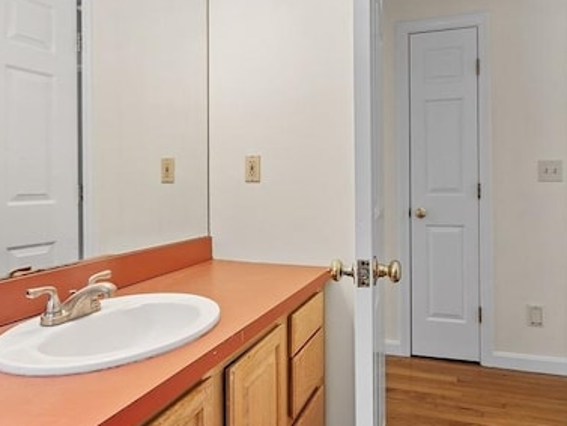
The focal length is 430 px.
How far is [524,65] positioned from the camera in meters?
2.22

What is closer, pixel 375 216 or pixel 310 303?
pixel 375 216

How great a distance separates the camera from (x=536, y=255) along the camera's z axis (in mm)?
2282

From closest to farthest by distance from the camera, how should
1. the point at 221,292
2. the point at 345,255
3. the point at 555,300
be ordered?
the point at 221,292
the point at 345,255
the point at 555,300

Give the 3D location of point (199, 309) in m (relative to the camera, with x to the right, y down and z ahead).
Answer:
(-0.21, 0.24, 1.13)

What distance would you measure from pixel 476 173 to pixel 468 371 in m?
1.13

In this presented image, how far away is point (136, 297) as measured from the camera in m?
1.22

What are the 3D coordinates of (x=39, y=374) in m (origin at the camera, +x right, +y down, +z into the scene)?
(-0.41, 0.27, 0.80)

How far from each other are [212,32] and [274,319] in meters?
1.26

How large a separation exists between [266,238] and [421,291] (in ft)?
4.15

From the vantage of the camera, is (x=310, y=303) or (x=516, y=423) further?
(x=516, y=423)

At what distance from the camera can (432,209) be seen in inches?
99.3

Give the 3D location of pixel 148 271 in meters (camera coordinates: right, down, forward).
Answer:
(-0.45, 0.19, 1.54)

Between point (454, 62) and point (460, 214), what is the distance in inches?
35.8

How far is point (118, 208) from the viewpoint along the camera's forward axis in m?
1.47

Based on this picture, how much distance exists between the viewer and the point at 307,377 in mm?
1514

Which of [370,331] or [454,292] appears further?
[454,292]

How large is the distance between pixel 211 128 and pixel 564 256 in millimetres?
1982

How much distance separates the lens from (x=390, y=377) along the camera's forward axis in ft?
7.84

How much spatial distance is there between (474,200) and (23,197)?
217 cm

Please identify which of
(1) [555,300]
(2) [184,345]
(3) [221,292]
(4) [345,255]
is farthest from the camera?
(1) [555,300]

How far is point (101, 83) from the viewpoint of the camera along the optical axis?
1372mm

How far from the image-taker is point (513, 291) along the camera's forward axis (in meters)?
2.35
